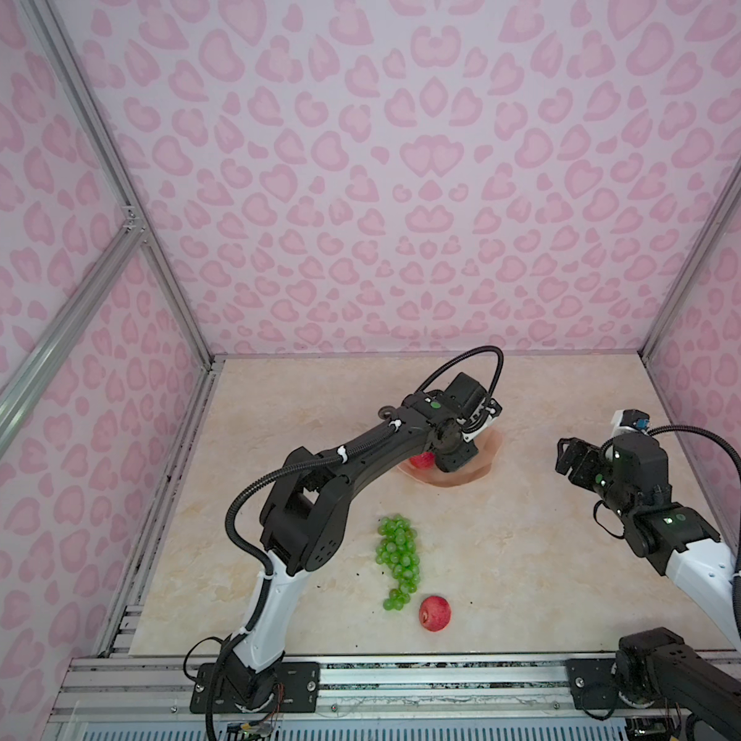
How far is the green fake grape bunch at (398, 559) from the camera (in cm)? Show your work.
Physical size ≈ 15.6 cm
Endpoints: (391, 515), (405, 603)
Apparent size = √((405 - 391)² + (603 - 515)²) = 89 px
Focal length ≈ 460 px
Distance from the camera = focal length · physical size / apparent size = 460 · 15.6 / 89 = 80.6 cm
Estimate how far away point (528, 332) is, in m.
1.221
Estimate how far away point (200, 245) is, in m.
1.020
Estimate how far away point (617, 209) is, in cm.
96.4
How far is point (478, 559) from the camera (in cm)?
88.4
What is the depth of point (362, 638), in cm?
80.3
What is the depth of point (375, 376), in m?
1.192
